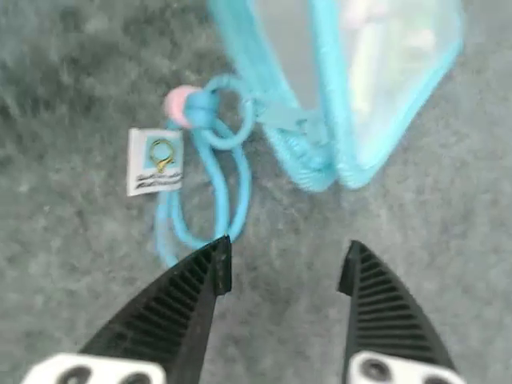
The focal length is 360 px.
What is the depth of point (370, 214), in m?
0.234
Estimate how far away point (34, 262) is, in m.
0.158
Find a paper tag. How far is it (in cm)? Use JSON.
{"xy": [155, 150], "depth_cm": 17.6}
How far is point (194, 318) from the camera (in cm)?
9.4
